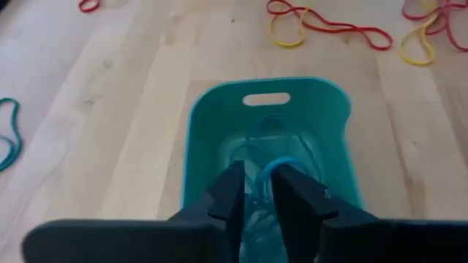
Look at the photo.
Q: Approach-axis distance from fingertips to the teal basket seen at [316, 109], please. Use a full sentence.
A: Along where the gripper points, the separation between its tips and the teal basket seen at [316, 109] is 3 in.
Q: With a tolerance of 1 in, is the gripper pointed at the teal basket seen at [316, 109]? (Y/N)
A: N
